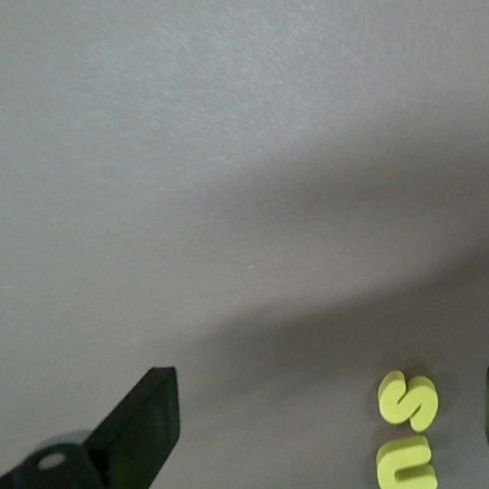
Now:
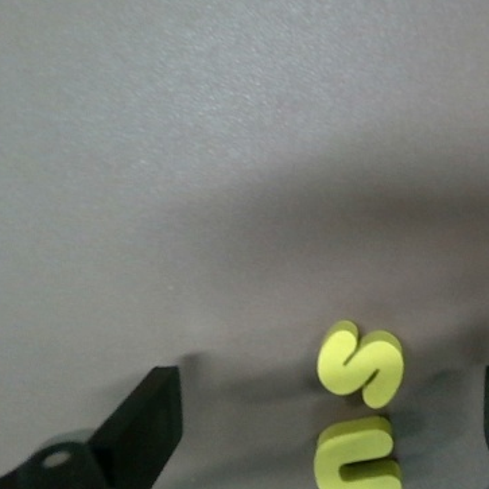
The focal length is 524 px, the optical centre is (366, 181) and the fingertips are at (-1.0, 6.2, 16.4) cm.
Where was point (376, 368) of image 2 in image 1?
[419, 403]
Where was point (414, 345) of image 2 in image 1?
[443, 384]
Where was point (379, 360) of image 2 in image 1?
[421, 398]
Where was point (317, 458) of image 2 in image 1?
[378, 466]
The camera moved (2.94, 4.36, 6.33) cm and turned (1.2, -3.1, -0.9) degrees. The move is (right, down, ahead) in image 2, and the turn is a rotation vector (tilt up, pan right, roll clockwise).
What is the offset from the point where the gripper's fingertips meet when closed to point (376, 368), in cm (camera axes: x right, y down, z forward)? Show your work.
In image 1: (419, 403)
Lens distortion: small
Corrected for the turn = (419, 403) rotated by (-1.2, 3.1, 0.9) degrees = (445, 419)
Disparity in x = 445 − 376 = 69 px
Pixels from centre = 445 − 366 = 79 px
Depth = (focal length × move right − pixels from centre × move ahead) / disparity = (524 × 2.94 − 79 × 6.33) / 69 = (1540.56 − 500.07) / 69 = 1040.49 / 69 = 15.1 cm
Right of the camera = (x − centre x) × depth / focal length = (376 − 366) × 15.1 / 524 = 0.3 cm
Down from the camera = (y − centre y) × depth / focal length = (368 − 181) × 15.1 / 524 = 5.4 cm
From the fingertips = (right, down, depth) − fingertips = (0.3, 5.4, 15.1) − (-1.0, 6.2, 16.4) = (1.3, -0.8, -1.3) cm
If I closed now, would that point be between the fingertips? yes
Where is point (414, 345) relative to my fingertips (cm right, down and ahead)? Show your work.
In image 1: (443, 384)
Lens distortion: small
Corrected for the turn = (443, 384) rotated by (-1.2, 3.1, 0.9) degrees = (470, 400)
Disparity in x = 470 − 414 = 56 px
Pixels from centre = 470 − 366 = 104 px
Depth = (focal length × move right − pixels from centre × move ahead) / disparity = (524 × 2.94 − 104 × 6.33) / 56 = (1540.56 − 658.32) / 56 = 882.24 / 56 = 15.8 cm
Right of the camera = (x − centre x) × depth / focal length = (414 − 366) × 15.8 / 524 = 1.4 cm
Down from the camera = (y − centre y) × depth / focal length = (345 − 181) × 15.8 / 524 = 4.9 cm
From the fingertips = (right, down, depth) − fingertips = (1.4, 4.9, 15.8) − (-1.0, 6.2, 16.4) = (2.4, -1.3, -0.6) cm
If I closed now, would that point be between the fingertips? maybe
